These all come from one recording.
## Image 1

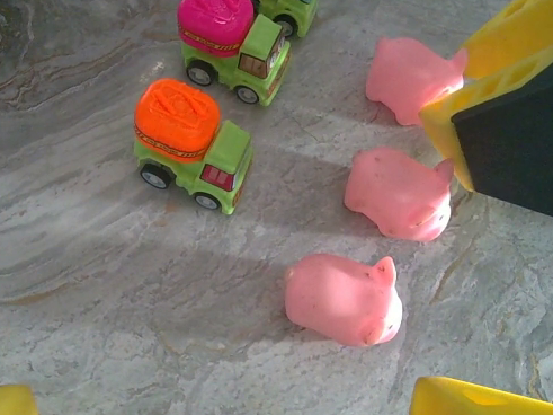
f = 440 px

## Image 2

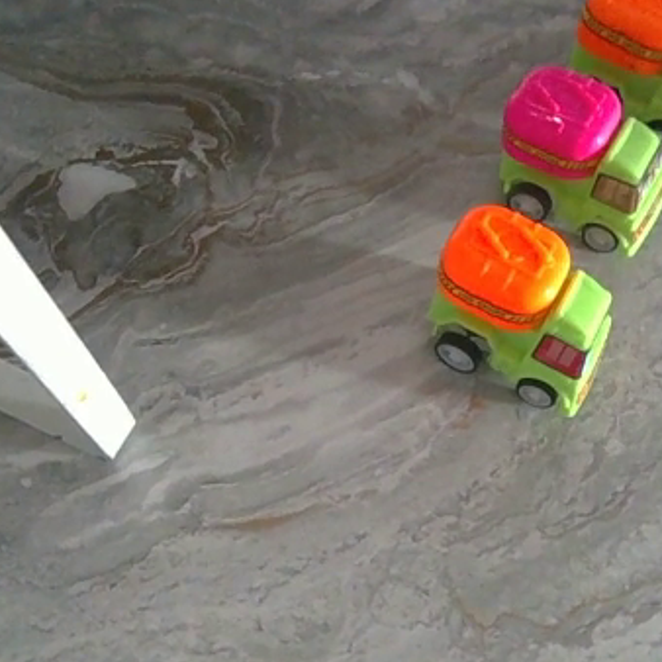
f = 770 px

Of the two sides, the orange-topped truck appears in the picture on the right.
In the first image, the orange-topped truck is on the left.
